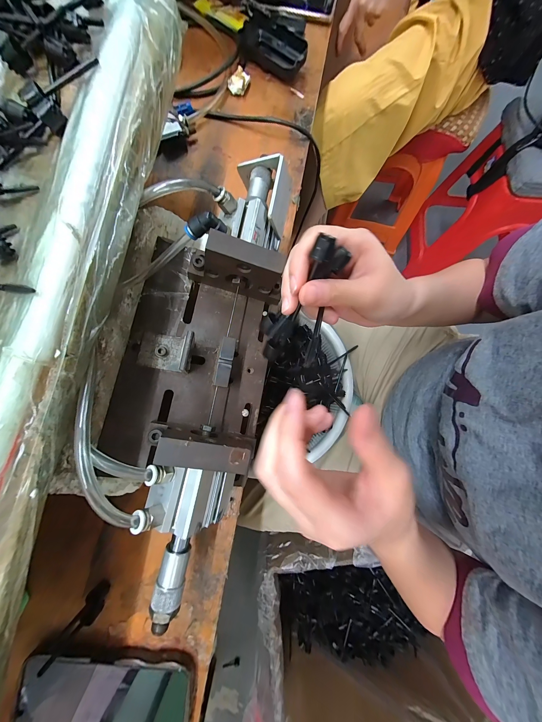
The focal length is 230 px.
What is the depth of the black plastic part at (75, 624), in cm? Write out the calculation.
Endpoints: (108, 580), (39, 677)
True size ~ 11.6 cm
Size in the image = sqrt((108 - 39)**2 + (677 - 580)**2) = 119 px
Distance = focal length * true size / size in the image = 230 * 11.6 / 119 = 22.4 cm
